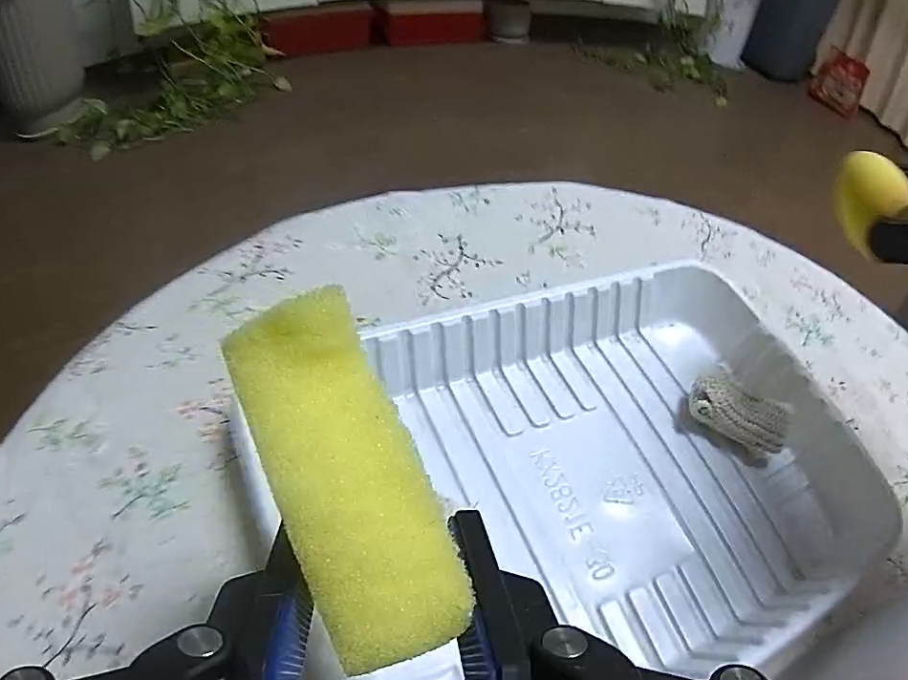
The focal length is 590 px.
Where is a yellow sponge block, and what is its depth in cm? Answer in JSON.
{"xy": [359, 504], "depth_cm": 9.2}
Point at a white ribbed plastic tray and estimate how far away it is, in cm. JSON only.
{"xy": [545, 405], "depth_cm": 27.0}
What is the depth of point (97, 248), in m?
1.073
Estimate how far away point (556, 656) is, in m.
0.074
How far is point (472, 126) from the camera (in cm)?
136.7
